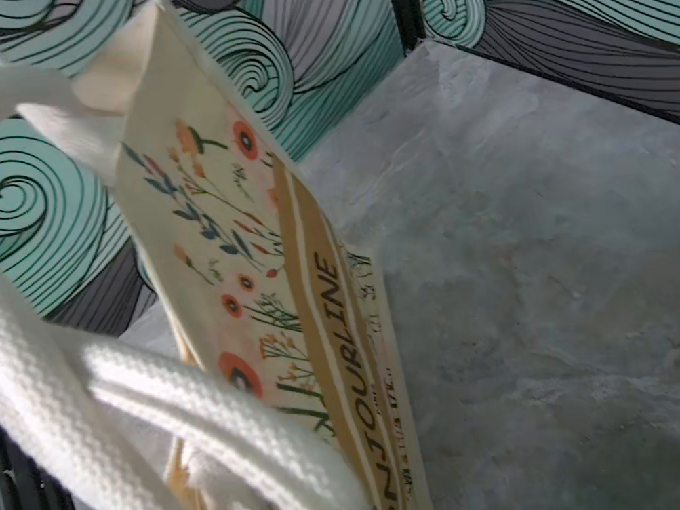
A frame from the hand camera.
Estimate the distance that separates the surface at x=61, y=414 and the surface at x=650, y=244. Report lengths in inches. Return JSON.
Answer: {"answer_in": 18.7}
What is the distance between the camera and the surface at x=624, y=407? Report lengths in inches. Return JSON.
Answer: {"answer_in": 14.0}
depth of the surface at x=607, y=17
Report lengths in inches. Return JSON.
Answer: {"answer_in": 19.4}
